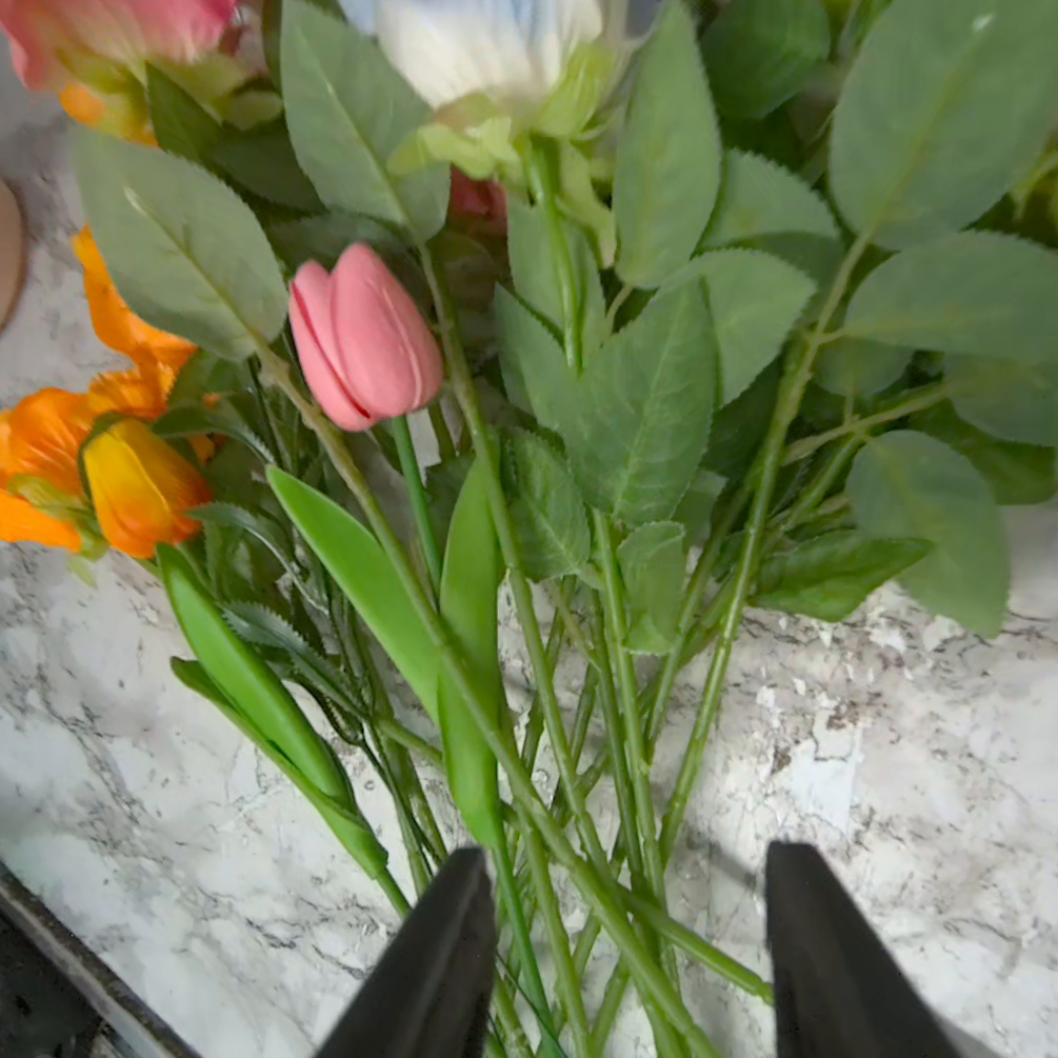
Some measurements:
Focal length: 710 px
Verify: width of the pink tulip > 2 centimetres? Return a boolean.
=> true
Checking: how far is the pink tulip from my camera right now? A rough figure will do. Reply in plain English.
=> The depth is 17 centimetres.
